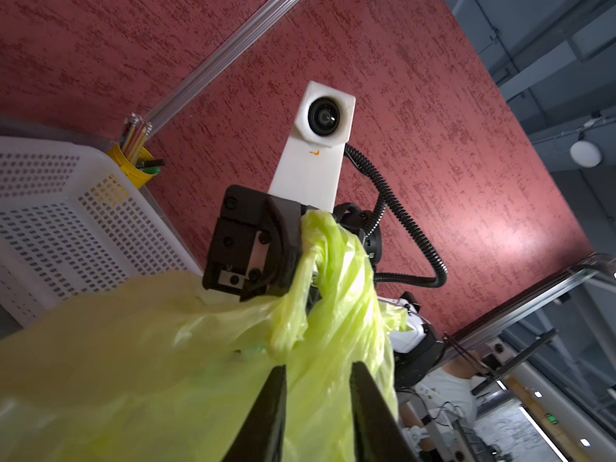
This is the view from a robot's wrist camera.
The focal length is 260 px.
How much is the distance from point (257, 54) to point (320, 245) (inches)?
Approx. 31.7 in.
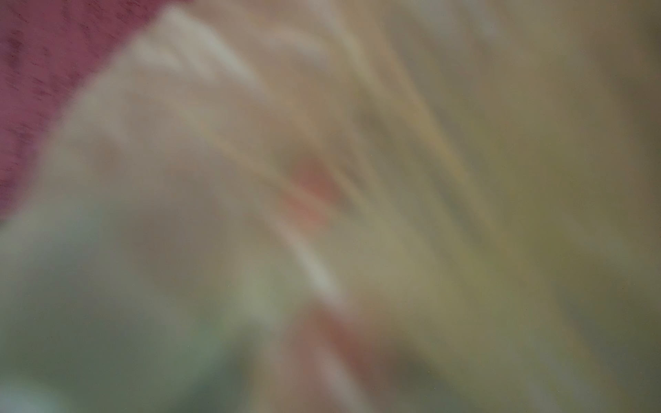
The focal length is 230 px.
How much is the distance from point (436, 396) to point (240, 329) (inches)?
Approx. 2.4 in.
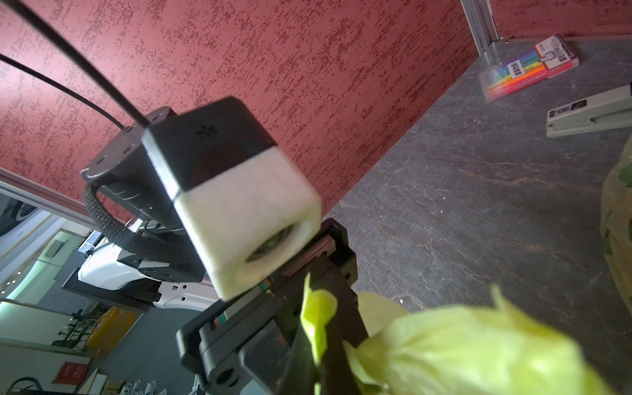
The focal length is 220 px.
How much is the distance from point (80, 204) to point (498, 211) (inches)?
Approx. 36.4 in.
